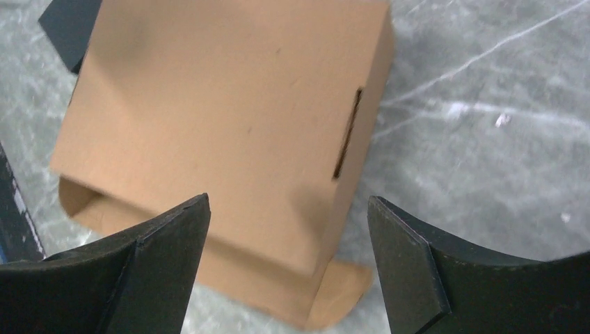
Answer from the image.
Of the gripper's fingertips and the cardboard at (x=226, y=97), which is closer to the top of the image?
The cardboard at (x=226, y=97) is nearer the top of the image than the gripper's fingertips.
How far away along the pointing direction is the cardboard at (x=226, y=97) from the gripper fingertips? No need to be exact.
Looks like 10 centimeters.
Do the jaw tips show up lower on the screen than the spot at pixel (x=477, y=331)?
No.
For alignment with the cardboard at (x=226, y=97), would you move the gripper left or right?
Left, that's it.
